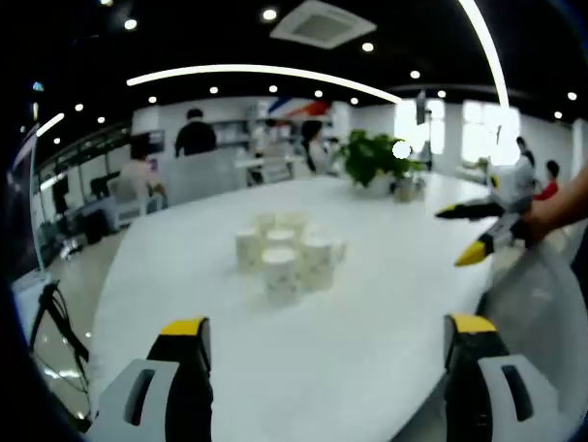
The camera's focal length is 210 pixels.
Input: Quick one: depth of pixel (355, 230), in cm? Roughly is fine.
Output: Around 56 cm
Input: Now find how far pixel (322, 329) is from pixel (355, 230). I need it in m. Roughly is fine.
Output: Around 0.36 m
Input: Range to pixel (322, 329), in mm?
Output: Around 260 mm
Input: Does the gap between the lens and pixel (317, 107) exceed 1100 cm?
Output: Nope
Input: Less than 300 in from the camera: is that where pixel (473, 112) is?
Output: Yep
